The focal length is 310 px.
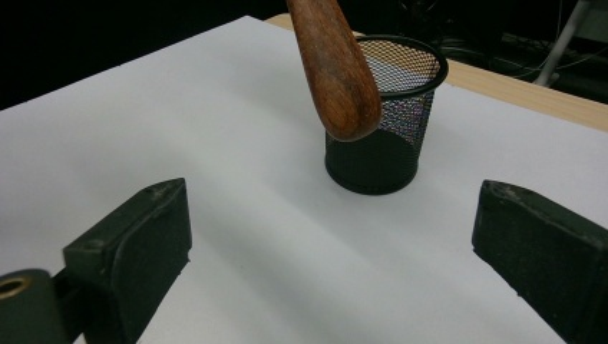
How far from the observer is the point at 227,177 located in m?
0.287

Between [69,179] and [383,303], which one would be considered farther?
[69,179]

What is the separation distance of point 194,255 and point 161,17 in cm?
69.4

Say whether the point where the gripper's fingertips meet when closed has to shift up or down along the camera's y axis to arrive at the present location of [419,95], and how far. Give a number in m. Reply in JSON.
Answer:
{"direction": "up", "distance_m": 0.054}

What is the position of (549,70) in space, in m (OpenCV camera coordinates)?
(1.057, -0.431, 1.326)

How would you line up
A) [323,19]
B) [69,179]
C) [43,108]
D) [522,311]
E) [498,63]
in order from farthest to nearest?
[498,63] > [43,108] > [69,179] > [522,311] > [323,19]

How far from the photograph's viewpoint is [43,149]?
0.335m

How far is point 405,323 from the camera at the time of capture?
0.188m

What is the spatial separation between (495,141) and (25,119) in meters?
0.531

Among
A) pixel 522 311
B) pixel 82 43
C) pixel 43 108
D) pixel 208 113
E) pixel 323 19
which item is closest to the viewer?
pixel 323 19

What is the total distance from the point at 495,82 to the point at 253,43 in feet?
1.143

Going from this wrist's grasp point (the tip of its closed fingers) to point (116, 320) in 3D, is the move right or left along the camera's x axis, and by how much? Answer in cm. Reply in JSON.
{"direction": "left", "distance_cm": 4.3}

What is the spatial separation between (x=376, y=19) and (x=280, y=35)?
971 millimetres

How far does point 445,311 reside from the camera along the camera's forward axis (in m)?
0.191

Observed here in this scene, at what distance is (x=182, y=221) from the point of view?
7.8 centimetres

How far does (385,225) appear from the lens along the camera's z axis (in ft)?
0.783

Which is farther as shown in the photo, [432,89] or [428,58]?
[428,58]

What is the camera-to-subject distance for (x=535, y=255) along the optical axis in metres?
0.071

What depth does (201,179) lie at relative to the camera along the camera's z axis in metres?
0.287

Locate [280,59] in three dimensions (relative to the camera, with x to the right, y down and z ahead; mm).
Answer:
(-33, -159, 443)

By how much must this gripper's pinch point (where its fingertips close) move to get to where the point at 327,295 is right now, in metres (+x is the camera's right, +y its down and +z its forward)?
(0.007, 0.075, 0.091)

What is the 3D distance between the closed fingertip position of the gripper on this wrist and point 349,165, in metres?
0.140

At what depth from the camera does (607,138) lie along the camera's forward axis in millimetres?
285

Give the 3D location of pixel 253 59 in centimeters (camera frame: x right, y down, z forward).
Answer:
(-7.3, -16.1, 44.9)

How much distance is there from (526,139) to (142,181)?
364mm

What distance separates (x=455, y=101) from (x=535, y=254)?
12.31 inches

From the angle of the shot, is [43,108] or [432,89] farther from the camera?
[43,108]
